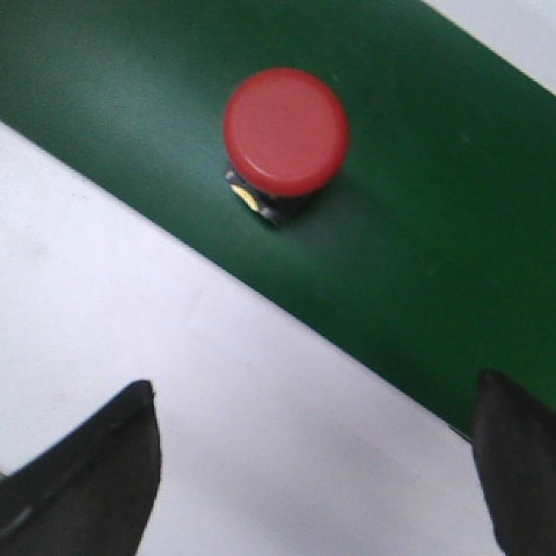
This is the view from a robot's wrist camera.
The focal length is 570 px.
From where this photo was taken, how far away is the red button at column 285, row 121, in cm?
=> 19.7 cm.
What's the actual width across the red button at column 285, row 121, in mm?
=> 43 mm or so.
